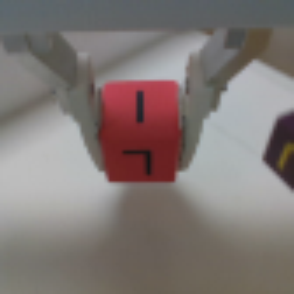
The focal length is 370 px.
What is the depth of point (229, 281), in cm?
17.9
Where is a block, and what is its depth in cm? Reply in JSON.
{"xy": [141, 134], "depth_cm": 17.4}
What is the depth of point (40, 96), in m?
0.264
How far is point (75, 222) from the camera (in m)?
0.198
